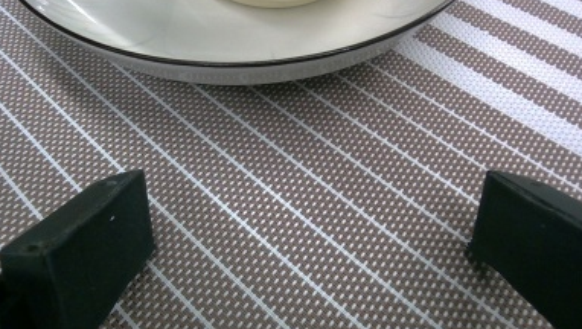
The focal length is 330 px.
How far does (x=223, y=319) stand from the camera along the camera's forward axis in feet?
0.282

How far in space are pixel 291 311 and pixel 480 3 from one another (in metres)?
0.147

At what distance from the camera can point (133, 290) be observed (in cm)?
8.9

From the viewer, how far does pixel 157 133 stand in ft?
0.364

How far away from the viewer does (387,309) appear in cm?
8.8

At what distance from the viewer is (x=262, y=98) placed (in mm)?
118

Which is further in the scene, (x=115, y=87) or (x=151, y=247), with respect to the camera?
(x=115, y=87)

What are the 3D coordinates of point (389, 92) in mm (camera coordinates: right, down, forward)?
(36, -26, 121)

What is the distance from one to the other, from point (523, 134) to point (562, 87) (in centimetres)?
3.0

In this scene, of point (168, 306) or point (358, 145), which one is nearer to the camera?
point (168, 306)

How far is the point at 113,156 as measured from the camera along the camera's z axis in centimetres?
10.7

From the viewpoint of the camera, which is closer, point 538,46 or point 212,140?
point 212,140

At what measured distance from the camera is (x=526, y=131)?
0.374 ft

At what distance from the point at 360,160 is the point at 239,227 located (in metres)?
0.044

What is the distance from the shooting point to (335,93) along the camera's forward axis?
0.393 ft

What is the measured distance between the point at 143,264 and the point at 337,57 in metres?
0.077

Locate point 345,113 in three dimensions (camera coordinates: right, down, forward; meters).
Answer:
(0.019, -0.018, 0.116)

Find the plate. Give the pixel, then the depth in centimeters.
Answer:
[236,31], 12.2 centimeters
